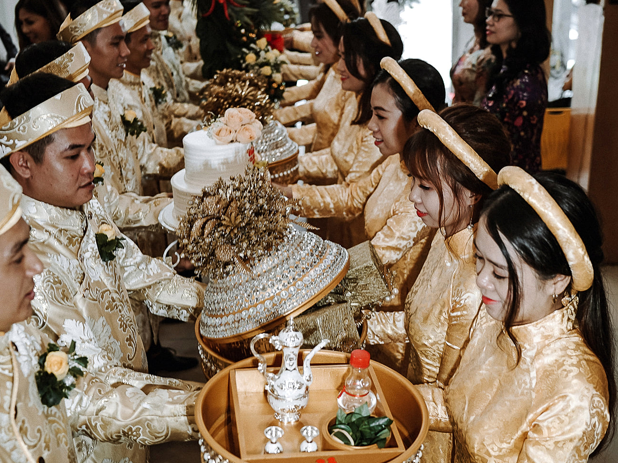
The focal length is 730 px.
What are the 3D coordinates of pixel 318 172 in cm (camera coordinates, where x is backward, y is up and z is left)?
(-459, 37, -6)

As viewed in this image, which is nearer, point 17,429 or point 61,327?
point 17,429

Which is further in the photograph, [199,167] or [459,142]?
[199,167]

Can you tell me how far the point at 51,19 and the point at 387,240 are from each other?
2925mm

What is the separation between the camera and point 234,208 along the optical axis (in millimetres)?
2117

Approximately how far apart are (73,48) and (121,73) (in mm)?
901

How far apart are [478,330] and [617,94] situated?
12.1ft

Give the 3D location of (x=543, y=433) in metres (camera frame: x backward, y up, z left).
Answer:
(-1.74, -0.48, -0.56)

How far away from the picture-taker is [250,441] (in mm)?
1871

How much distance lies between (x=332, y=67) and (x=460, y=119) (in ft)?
8.87

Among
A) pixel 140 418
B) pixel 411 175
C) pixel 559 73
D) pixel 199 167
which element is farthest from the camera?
pixel 559 73

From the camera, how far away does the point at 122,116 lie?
4.01 metres

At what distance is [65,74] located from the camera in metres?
2.86

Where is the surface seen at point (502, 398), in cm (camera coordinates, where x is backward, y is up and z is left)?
(-190, -43, -50)

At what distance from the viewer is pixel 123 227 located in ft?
12.0

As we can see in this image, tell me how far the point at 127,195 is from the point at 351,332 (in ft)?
5.86

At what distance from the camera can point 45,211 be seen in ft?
7.37

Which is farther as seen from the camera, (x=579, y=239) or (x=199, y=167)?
(x=199, y=167)

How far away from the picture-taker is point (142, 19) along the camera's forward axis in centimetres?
427

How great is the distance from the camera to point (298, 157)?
178 inches

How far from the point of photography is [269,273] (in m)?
2.09

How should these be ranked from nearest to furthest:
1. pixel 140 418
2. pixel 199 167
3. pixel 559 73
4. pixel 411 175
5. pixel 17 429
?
pixel 17 429
pixel 140 418
pixel 411 175
pixel 199 167
pixel 559 73

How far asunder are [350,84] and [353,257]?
1.56 metres
